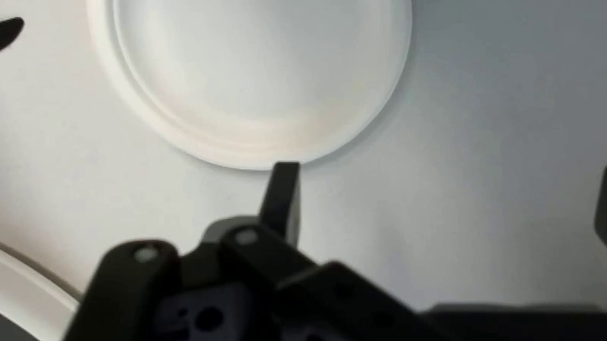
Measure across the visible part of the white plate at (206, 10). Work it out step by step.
Actual size ~ 15.1 cm
Opposite edges: (88, 10), (410, 10)
Apparent size = 410 - 88 = 322 px
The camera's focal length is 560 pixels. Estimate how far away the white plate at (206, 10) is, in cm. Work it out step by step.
Depth = focal length * actual size / apparent size = 560 * 15.1 / 322 = 26.3 cm
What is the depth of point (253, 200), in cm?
30.9
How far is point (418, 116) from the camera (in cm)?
28.8
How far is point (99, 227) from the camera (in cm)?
31.7
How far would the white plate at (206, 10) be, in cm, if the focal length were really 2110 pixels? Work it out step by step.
Depth = focal length * actual size / apparent size = 2110 * 15.1 / 322 = 98.9 cm
